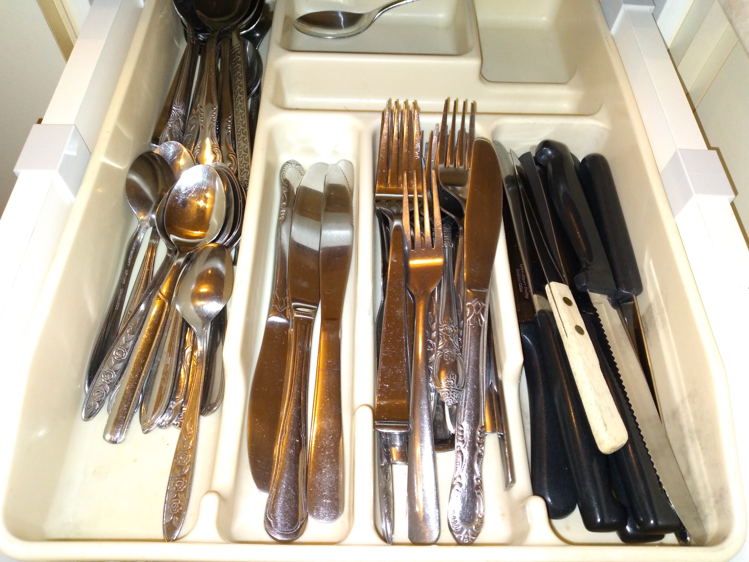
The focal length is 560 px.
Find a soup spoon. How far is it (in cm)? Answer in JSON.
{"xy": [181, 237], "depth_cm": 29.8}
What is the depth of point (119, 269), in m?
0.300
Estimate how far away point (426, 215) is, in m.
0.284
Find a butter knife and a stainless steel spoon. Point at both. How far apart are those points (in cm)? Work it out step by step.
Butter knife: pixel (474, 342), depth: about 25.6 cm
Stainless steel spoon: pixel (198, 314), depth: about 27.1 cm
Difference across the image: about 13.1 cm
Depth difference = 27.1 - 25.6 = 1.5 cm
Straight-line distance = sqrt(difference across the image^2 + depth difference^2) = sqrt(13.1^2 + 1.5^2) = 13.2 cm
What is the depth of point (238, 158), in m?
0.330
